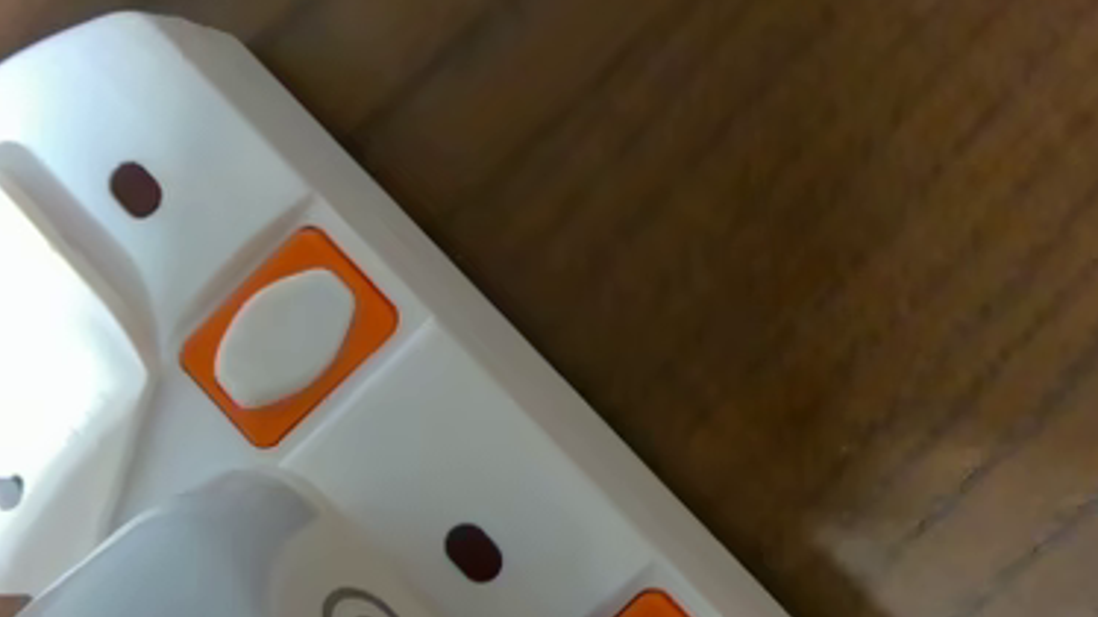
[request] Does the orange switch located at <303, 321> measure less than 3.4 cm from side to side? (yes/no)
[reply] Yes.
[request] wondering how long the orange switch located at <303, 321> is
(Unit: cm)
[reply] 2.1
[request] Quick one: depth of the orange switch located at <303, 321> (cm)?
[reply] 10.1
